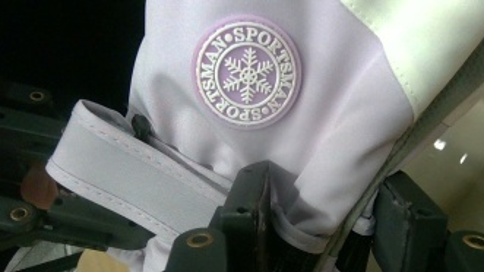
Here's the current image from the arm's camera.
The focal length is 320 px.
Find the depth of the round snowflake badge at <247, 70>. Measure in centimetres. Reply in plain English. 8.4 centimetres from the camera.
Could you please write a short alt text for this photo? Black gripper jaws close around a pale lavender fabric item with a round snowflake badge.
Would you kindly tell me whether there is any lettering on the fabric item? Yes, there is.
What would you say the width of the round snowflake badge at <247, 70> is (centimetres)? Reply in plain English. Somewhere near 2.8 centimetres.
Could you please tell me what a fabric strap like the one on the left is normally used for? Fastening or tightening
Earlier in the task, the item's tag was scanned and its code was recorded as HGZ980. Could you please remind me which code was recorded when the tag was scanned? HGZ980
